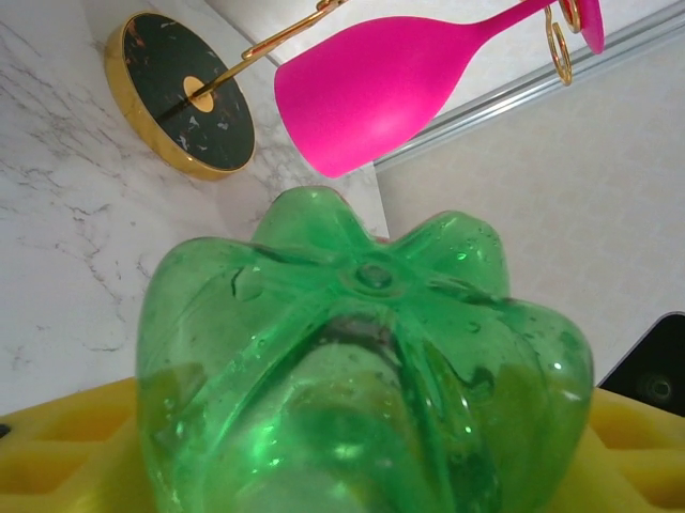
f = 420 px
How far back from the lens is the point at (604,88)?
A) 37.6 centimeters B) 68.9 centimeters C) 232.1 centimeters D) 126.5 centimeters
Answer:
B) 68.9 centimeters
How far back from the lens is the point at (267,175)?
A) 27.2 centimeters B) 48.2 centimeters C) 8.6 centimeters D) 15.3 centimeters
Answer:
B) 48.2 centimeters
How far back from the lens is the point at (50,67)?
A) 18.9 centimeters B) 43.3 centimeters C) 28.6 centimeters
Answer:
C) 28.6 centimeters
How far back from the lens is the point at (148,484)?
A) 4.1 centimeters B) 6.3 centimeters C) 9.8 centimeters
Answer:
B) 6.3 centimeters
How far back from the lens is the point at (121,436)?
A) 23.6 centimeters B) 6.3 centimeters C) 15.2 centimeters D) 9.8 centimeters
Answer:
B) 6.3 centimeters
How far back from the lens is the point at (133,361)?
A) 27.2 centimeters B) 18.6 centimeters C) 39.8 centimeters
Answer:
A) 27.2 centimeters
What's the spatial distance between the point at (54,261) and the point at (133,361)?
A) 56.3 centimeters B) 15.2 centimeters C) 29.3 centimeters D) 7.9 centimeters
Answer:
D) 7.9 centimeters
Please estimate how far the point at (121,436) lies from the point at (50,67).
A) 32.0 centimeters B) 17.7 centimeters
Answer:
A) 32.0 centimeters
